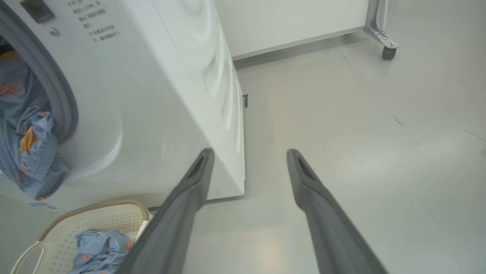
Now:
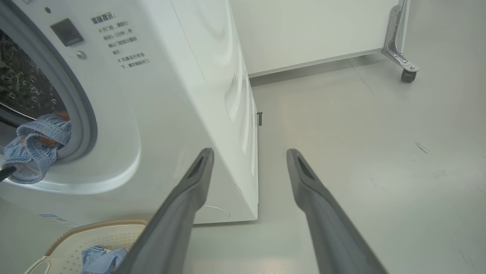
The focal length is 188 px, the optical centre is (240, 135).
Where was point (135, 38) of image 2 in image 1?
[104, 10]
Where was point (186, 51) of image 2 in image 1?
[158, 24]
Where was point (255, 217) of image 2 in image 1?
[242, 193]
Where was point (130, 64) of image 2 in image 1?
[101, 38]
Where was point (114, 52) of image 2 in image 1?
[85, 26]
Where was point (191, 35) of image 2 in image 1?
[164, 9]
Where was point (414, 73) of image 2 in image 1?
[393, 50]
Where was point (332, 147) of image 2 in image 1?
[315, 124]
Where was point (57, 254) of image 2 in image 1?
[50, 239]
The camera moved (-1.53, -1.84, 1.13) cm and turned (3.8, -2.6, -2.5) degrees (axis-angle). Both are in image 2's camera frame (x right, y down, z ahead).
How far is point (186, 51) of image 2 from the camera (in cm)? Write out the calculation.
Match in image 1: (158, 24)
Lens distortion: small
With the camera's turn undone = (158, 24) rotated by (-3.8, 2.6, 2.5) degrees = (175, 39)
Parallax in y = 39 - 51 = -12 px
Pixels from centre = 39 - 135 = -96 px
Depth = (focal length * move down - pixels from centre * move ahead) / parallax = (188 * (-1.84) - (-96) * 1.13) / (-12) = (-345.92 - (-108.48)) / (-12) = -237.44 / (-12) = 19.8 cm
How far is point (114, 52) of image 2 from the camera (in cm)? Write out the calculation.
Match in image 1: (85, 26)
Lens distortion: too large to triangulate
Depth by eye ≈ 16.0 cm
